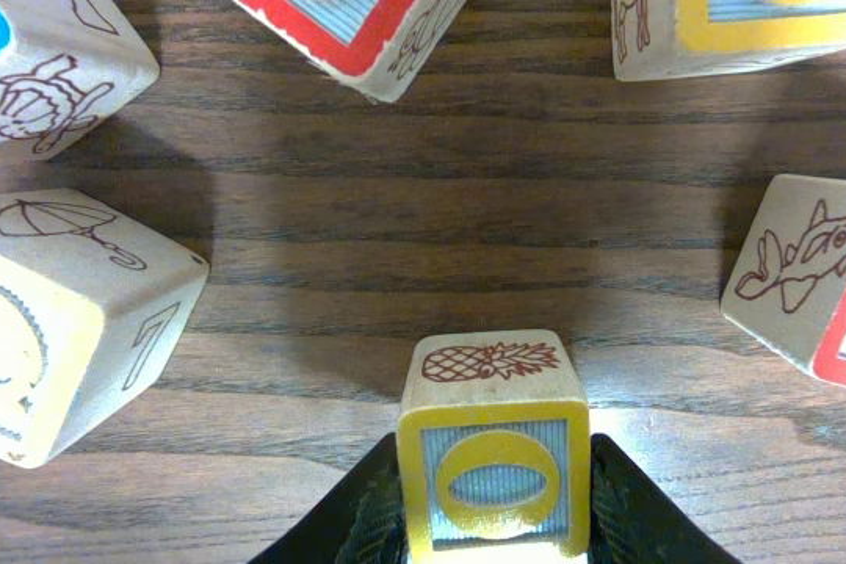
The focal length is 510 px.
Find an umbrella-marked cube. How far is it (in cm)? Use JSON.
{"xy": [680, 38], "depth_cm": 6.4}
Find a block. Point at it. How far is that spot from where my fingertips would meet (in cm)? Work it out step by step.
Where the fingertips would meet: pixel (485, 462), depth: about 9.5 cm
Block: pixel (96, 282), depth: about 7.3 cm
Forward = object depth - fingertip depth = 7.3 - 9.5 = -2.2 cm
Right of the fingertips: about -5.6 cm
Down from the fingertips: about -3.4 cm
Straight-line distance = sqrt(forward^2 + right^2 + down^2) = sqrt((-2.2)^2 + (-5.6)^2 + (-3.4)^2) = 6.9 cm
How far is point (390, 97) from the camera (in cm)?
8.8
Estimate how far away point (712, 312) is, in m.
0.106
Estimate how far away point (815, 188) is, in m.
0.085
